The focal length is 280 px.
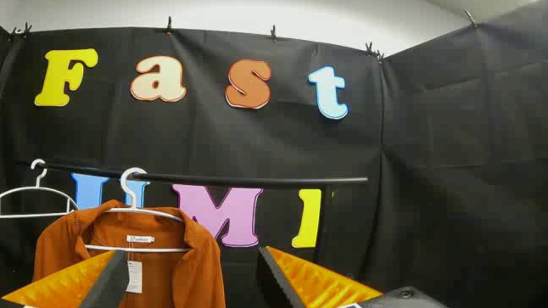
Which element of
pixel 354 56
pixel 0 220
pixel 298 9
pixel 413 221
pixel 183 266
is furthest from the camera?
pixel 298 9

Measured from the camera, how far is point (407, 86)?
1279 millimetres

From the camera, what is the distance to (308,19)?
1746 millimetres

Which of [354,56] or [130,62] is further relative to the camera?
[354,56]

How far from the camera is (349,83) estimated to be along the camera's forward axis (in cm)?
130.1

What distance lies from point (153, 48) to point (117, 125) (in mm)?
433

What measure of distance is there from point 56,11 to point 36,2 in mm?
275

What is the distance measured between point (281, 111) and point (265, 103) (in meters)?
0.08

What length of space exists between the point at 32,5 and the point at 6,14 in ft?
0.76

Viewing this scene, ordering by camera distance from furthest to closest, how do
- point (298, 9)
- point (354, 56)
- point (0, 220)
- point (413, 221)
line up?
point (298, 9) → point (354, 56) → point (413, 221) → point (0, 220)

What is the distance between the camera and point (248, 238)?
102.4 cm

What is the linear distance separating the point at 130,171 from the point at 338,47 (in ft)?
4.19

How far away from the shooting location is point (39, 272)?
1.039 feet

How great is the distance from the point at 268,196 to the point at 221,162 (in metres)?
0.24

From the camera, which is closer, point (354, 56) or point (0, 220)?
point (0, 220)

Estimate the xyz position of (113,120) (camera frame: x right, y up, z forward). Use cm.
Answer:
(-62.7, 14.8, 92.5)

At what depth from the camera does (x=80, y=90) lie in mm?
887

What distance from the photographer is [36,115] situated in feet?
2.62

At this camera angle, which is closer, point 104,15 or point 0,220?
point 0,220

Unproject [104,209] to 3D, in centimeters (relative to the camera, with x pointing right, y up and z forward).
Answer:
(-29.8, -12.3, 41.5)

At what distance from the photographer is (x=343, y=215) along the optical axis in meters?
1.17

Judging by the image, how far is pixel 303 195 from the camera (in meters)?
1.12

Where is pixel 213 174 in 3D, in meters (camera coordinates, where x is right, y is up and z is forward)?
(-0.230, -0.091, 1.025)
